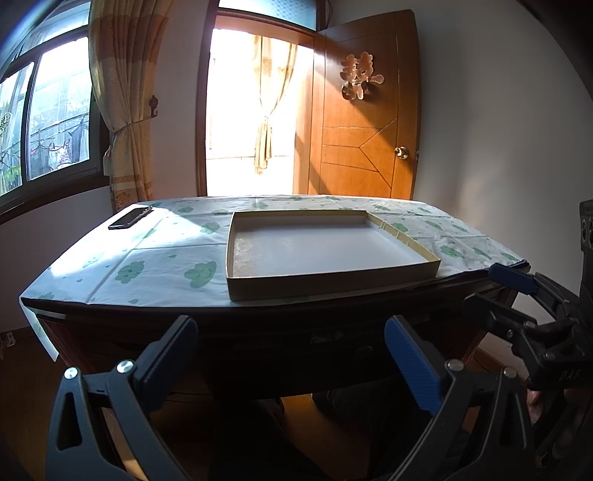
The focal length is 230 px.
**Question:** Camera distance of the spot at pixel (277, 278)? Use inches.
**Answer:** 8.7

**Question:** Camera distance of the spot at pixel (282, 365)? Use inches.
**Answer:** 9.8

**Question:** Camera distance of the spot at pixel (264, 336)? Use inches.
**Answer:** 9.0

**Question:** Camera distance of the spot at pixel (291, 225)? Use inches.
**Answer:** 17.1

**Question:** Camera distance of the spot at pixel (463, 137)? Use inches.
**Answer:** 27.5

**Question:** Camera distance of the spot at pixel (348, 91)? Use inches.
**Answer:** 44.6

